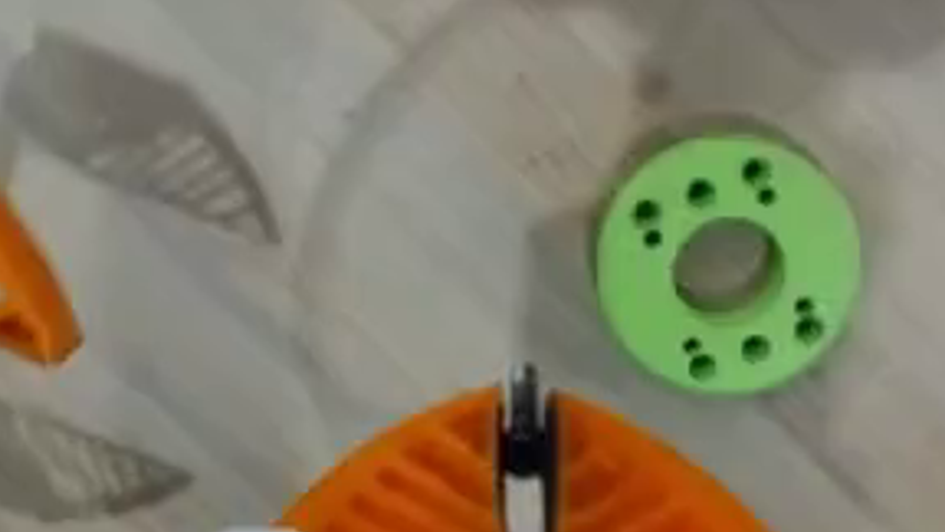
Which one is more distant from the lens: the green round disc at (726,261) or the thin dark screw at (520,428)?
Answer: The green round disc
